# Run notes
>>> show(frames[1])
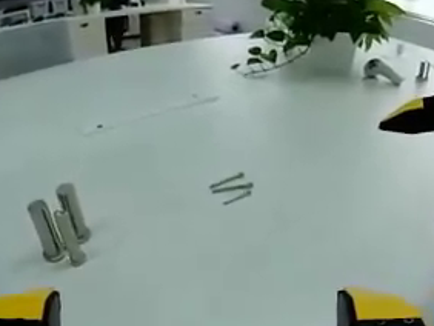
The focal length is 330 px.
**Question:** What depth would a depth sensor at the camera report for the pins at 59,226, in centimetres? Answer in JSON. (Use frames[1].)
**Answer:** {"result_cm": 26.9}

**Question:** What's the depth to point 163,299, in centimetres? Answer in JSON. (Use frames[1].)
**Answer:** {"result_cm": 26.4}

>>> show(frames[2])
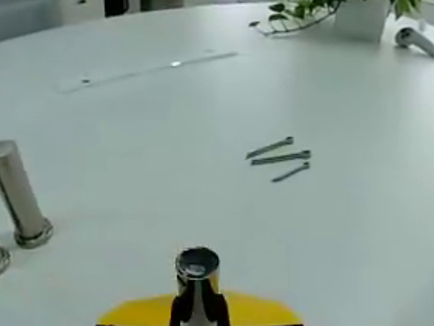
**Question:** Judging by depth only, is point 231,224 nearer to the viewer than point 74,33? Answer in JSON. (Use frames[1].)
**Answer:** {"result": true}

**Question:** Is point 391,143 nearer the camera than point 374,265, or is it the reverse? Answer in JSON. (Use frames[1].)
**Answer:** {"result": "point 374,265"}

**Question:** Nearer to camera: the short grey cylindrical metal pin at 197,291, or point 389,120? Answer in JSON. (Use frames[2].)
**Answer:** {"result": "short grey cylindrical metal pin at 197,291"}

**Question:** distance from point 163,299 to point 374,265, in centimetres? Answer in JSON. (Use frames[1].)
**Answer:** {"result_cm": 20.9}

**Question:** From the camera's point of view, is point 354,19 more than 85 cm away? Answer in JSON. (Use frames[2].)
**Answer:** {"result": false}

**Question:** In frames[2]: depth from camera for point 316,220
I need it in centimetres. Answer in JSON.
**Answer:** {"result_cm": 20.4}

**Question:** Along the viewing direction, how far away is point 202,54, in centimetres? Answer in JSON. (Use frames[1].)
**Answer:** {"result_cm": 104.2}

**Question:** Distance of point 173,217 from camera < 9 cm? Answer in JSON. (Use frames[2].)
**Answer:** {"result": false}

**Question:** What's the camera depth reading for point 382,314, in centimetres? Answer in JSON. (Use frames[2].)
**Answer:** {"result_cm": 14.3}

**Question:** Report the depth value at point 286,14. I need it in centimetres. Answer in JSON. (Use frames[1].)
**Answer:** {"result_cm": 80.4}

